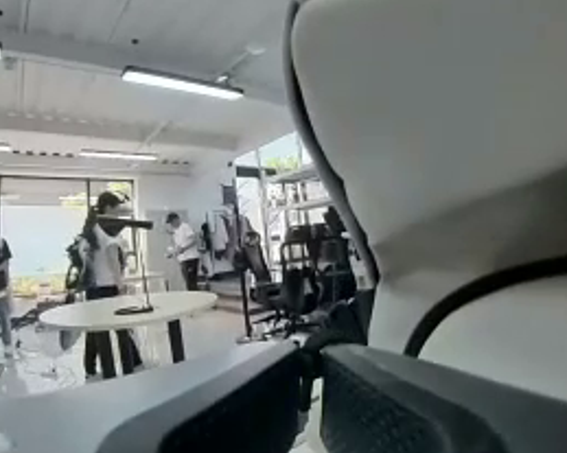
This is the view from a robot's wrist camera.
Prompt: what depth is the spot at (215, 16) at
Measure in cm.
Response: 234.7 cm.

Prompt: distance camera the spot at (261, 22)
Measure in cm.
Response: 249.8 cm.

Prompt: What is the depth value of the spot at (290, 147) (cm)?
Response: 441.8 cm.

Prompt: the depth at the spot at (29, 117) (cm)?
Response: 342.9 cm.

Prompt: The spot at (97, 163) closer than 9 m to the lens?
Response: Yes.

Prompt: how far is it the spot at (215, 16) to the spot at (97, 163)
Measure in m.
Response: 3.114 m.

